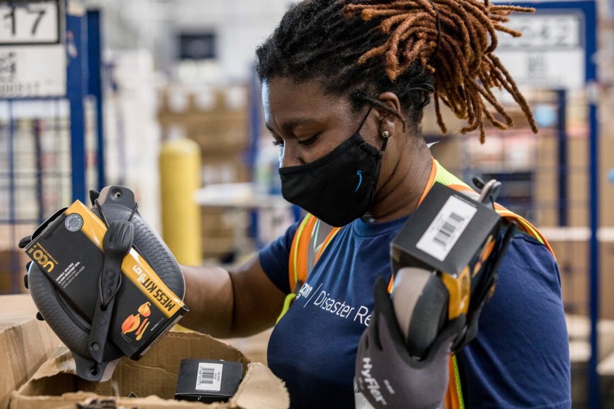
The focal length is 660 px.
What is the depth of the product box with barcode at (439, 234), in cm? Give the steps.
Edge pixels: (395, 237), (497, 237)
Real size: about 13.6 cm
Size in the image = 497 - 395 = 102 px
Depth = focal length * real size / size in the image = 660 * 13.6 / 102 = 88.0 cm
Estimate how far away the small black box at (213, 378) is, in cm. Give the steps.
Edge pixels: (177, 381), (242, 380)
Real size: about 10.5 cm
Size in the image = sqrt((242 - 177)^2 + (381 - 380)^2) = 65 px
Depth = focal length * real size / size in the image = 660 * 10.5 / 65 = 106.6 cm
